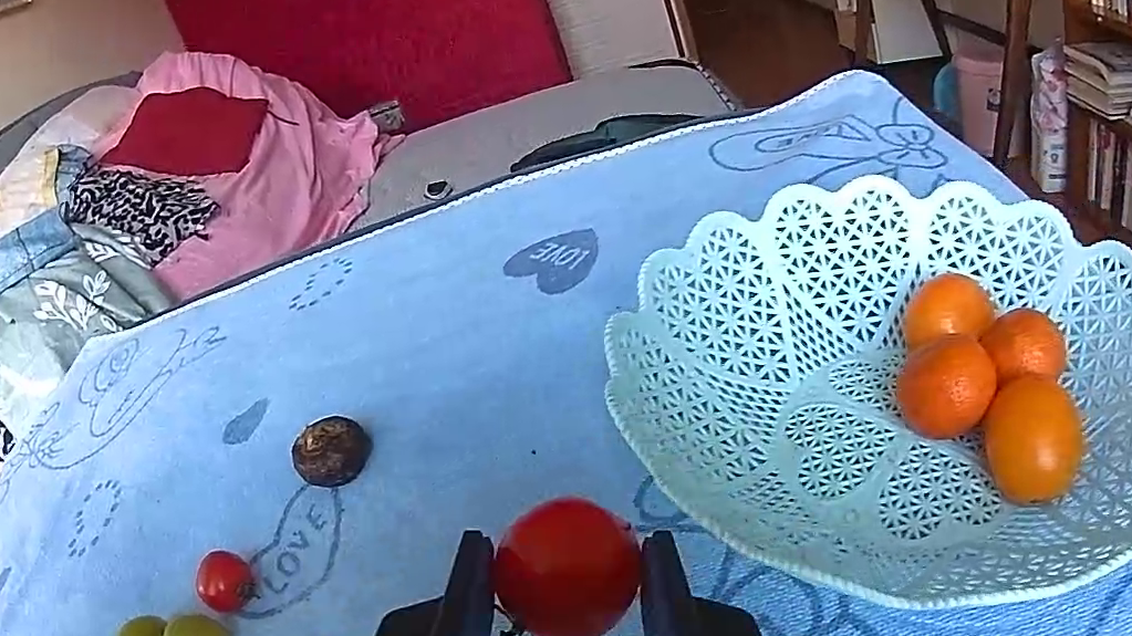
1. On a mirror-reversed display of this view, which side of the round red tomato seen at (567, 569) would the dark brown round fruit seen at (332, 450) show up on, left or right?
right
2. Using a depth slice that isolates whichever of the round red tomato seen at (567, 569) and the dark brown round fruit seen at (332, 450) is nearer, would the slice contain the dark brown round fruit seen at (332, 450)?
no
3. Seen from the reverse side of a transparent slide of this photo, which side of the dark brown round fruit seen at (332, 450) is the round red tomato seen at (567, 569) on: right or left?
left
